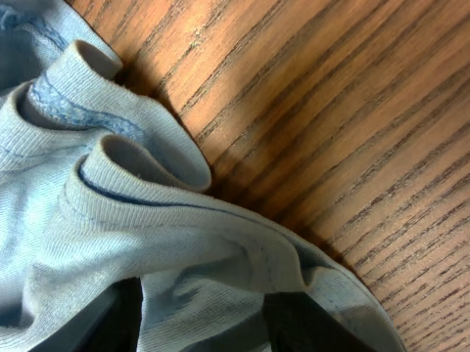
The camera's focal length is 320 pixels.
Calculate the gripper-frame translation, excluding approach, that aligns the gripper with the fabric at pixel 52,172. Use mm. Roughly is fine. Format: JSON Positive means right and up. Answer: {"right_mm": -43, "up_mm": 34}
